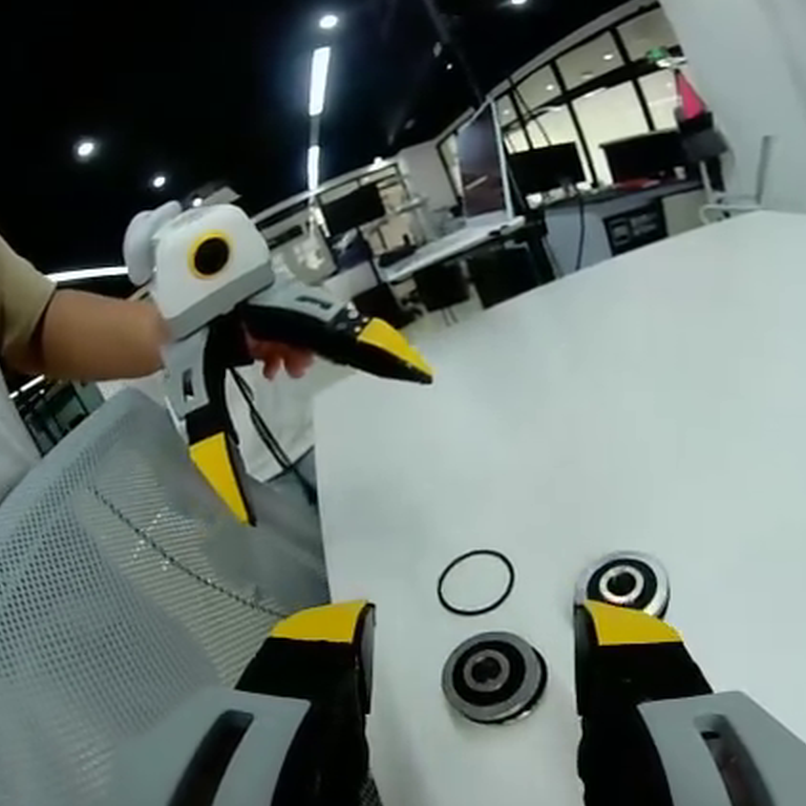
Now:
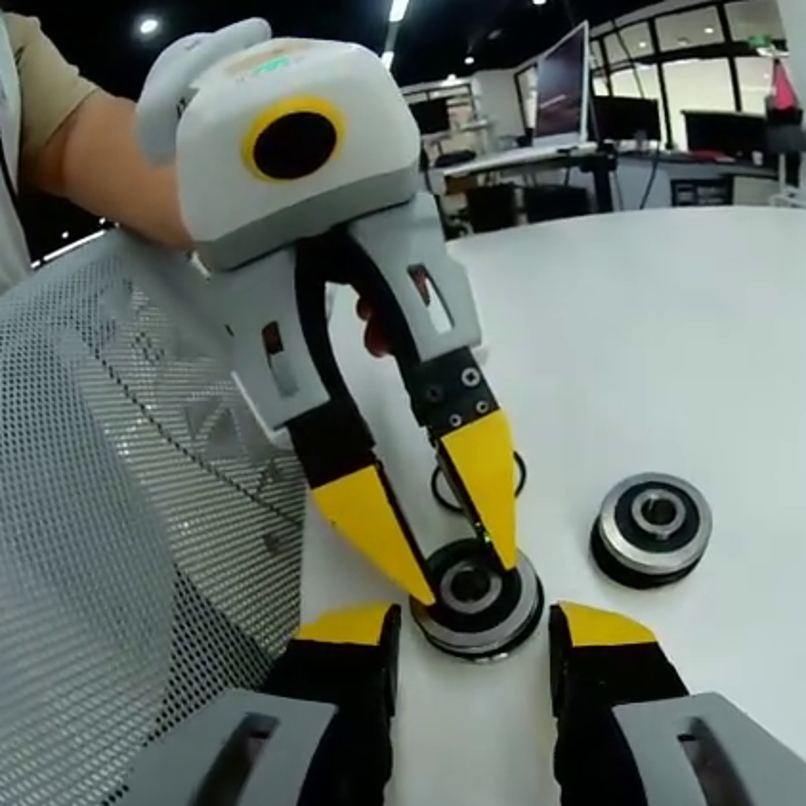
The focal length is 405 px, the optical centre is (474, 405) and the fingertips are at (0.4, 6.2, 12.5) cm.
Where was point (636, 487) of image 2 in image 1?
[602, 568]
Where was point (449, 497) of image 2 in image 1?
[458, 604]
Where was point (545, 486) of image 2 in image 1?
[531, 575]
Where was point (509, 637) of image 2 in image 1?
[525, 700]
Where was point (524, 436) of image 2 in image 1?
[509, 533]
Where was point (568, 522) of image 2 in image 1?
[554, 601]
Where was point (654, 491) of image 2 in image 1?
[615, 569]
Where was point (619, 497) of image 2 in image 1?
[589, 579]
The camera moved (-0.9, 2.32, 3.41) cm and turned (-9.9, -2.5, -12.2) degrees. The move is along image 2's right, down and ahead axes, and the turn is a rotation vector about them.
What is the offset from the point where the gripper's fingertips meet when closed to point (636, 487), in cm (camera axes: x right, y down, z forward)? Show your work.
In image 1: (602, 568)
Lens distortion: large, but it has little effect on this depth
Corrected for the turn = (602, 568) rotated by (9.9, 2.5, 12.2) degrees = (585, 517)
Shift in x = 585 - 636 = -51 px
Pixels from centre = 585 - 474 = 111 px
Depth = (focal length · move right - pixels from centre · move ahead) / shift = (405 · (-0.9) - 111 · 3.41) / (-51) = (-364.5 - 378.51) / (-51) = -743.01 / (-51) = 14.6 cm
Right of the camera ≈ 6.3 cm
Down from the camera ≈ 3.2 cm
Offset = (right, down, depth) - fingertips = (6.3, 3.2, 14.6) - (0.4, 6.2, 12.5) = (5.9, -3.0, 2.1) cm
Between the fingers? no
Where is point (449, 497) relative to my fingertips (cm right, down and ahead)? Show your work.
In image 1: (458, 604)
Lens distortion: too large to triangulate
Estimated depth ≈ 17.4 cm
Right of the camera = (x - centre x) · depth / focal length = (449 - 474) · 17.4 / 405 = -1.1 cm
Down from the camera = (y - centre y) · depth / focal length = (497 - 405) · 17.4 / 405 = 4.0 cm
Offset = (right, down, depth) - fingertips = (-1.1, 4.0, 17.4) - (0.4, 6.2, 12.5) = (-1.5, -2.2, 4.9) cm
Between the fingers? no
